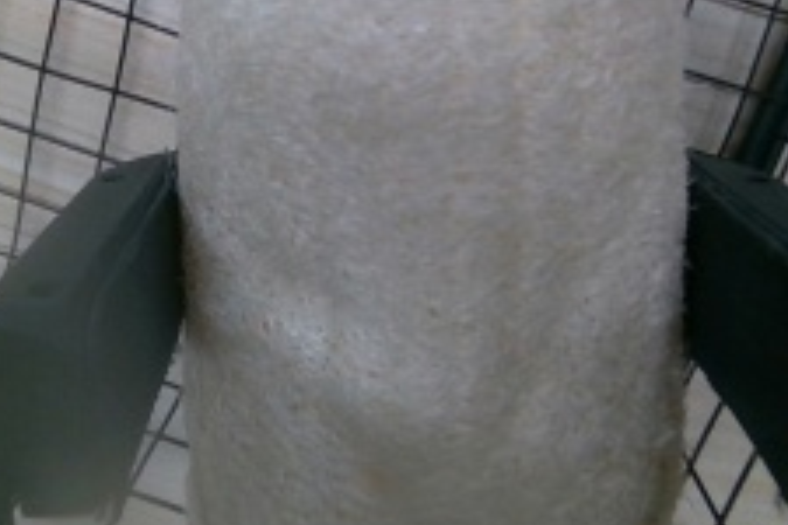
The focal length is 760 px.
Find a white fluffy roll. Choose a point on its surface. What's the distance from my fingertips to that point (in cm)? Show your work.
Where the fingertips would meet: pixel (416, 201), depth ≈ 11.2 cm
White fluffy roll: pixel (432, 183), depth ≈ 7.3 cm
Ahead = object depth - fingertip depth = 7.3 - 11.2 = -3.9 cm
Right of the fingertips ≈ -0.1 cm
Down from the fingertips ≈ -0.4 cm
Distance = sqrt(ahead^2 + right^2 + down^2) = sqrt((-3.9)^2 + (-0.1)^2 + (-0.4)^2) = 3.9 cm
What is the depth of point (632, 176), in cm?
7.8
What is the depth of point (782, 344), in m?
0.07
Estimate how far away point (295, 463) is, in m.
0.08
